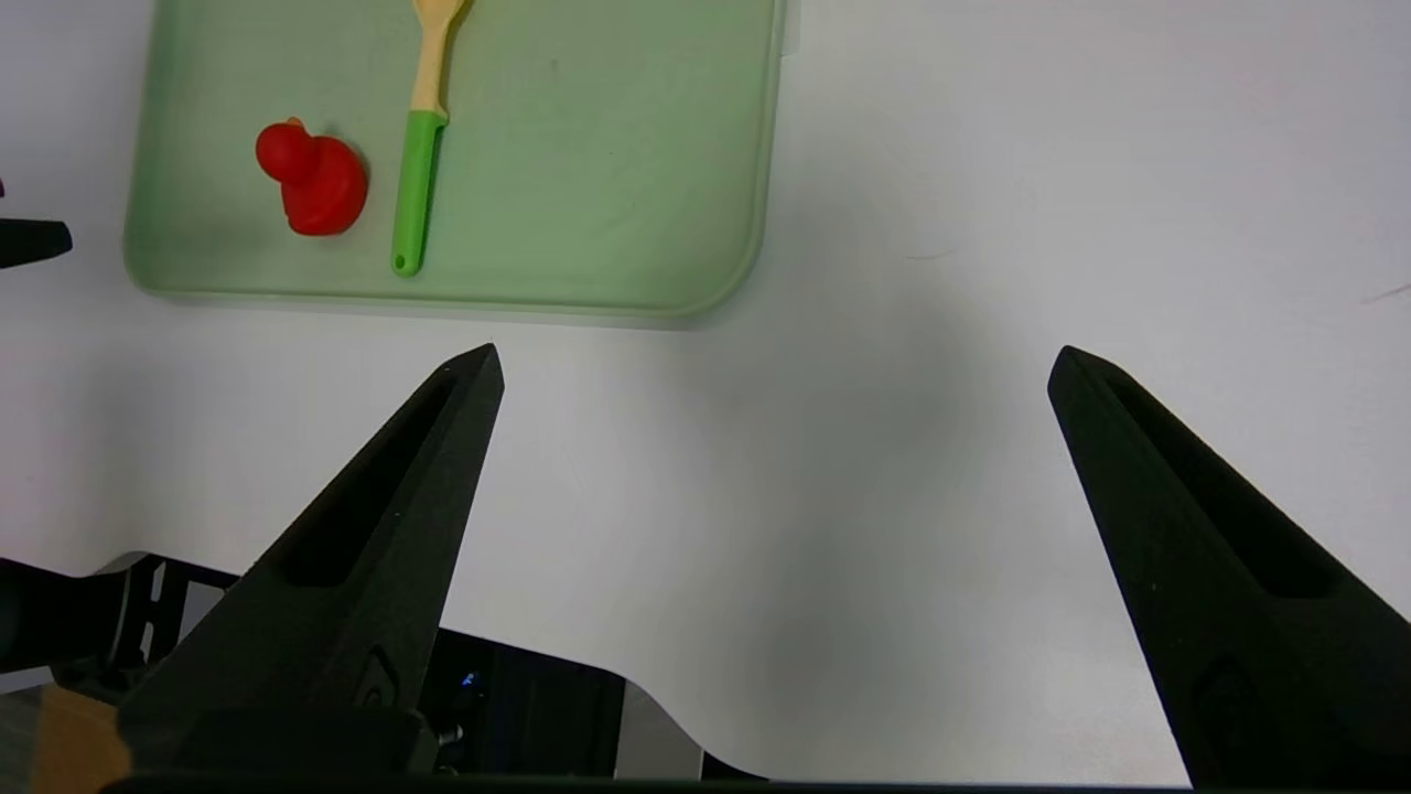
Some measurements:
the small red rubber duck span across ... 4 cm
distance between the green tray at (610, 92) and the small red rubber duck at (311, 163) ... 15 cm
